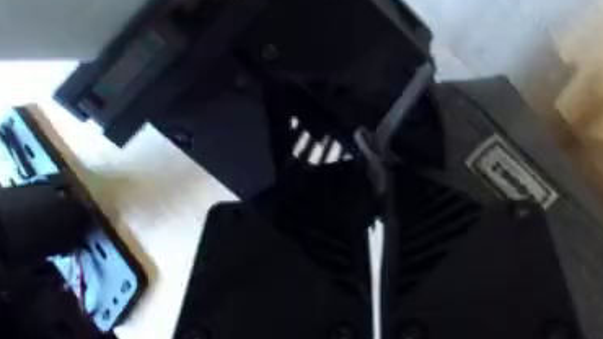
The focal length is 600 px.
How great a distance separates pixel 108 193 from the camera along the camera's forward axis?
0.497m

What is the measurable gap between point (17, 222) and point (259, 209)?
0.368 meters

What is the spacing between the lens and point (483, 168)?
0.721 ft

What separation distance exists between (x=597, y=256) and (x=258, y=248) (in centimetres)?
14.1

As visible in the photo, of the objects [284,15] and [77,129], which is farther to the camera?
[77,129]

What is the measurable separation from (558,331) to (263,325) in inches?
2.24

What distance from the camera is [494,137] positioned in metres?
0.223

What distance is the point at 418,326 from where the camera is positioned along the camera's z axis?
0.117 meters

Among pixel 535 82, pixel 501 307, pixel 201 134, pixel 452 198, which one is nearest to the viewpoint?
pixel 501 307

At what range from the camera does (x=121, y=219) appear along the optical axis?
49.1cm

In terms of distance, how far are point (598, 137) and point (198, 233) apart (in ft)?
0.923

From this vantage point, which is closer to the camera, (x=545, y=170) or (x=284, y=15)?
(x=284, y=15)

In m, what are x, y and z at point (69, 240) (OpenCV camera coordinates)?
(-0.185, 0.056, 0.509)

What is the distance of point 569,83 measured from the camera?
0.274 m

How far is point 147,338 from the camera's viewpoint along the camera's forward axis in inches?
19.30

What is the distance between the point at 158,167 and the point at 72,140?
103 millimetres

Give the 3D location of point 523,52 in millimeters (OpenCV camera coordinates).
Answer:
(111, -58, 286)

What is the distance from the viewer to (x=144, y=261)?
1.582ft

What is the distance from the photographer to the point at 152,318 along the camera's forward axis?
485 millimetres

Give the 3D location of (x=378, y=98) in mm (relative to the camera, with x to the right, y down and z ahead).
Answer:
(23, -21, 175)

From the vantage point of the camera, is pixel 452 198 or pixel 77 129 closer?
pixel 452 198

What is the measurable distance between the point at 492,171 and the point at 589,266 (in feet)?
0.163

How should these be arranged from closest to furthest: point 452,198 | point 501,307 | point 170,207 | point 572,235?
1. point 501,307
2. point 452,198
3. point 572,235
4. point 170,207
